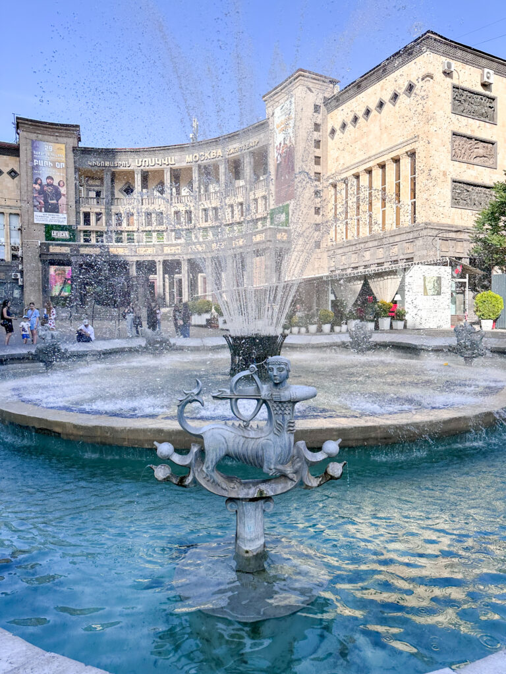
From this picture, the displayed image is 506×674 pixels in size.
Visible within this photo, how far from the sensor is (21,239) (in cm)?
4066

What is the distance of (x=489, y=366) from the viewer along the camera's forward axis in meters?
10.1

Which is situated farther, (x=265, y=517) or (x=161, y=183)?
(x=161, y=183)

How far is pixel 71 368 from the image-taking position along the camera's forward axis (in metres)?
9.84

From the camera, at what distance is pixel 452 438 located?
4566 mm

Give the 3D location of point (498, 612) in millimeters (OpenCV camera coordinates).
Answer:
(1117, 1255, 2260)

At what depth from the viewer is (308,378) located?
827 cm

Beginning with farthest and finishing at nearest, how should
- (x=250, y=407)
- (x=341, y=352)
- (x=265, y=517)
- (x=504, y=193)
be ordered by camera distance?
(x=504, y=193) > (x=341, y=352) > (x=250, y=407) > (x=265, y=517)

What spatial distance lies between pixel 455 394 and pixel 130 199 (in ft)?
141

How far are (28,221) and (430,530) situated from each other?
143 feet

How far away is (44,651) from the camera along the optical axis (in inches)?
64.6

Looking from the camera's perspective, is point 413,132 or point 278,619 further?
point 413,132

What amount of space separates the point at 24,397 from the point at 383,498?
4.79 m

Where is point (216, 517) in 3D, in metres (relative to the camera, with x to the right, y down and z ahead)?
(-0.25, 1.22, 3.37)

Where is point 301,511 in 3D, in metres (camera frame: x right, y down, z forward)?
(0.34, 1.21, 3.45)

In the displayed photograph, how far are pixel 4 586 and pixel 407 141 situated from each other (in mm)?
28639

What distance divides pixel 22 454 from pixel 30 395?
6.53 feet

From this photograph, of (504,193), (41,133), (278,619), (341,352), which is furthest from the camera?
(41,133)

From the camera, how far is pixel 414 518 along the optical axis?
10.9ft

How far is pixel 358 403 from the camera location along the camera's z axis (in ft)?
19.3

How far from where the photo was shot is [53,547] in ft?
9.71

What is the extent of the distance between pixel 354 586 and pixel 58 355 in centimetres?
822

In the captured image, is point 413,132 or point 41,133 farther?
point 41,133
